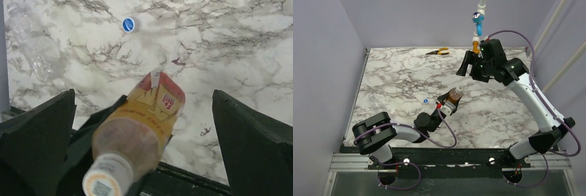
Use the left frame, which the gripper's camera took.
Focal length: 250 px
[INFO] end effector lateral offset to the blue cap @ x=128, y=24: 3.8cm left.
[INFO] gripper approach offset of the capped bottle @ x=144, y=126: 1.1cm.
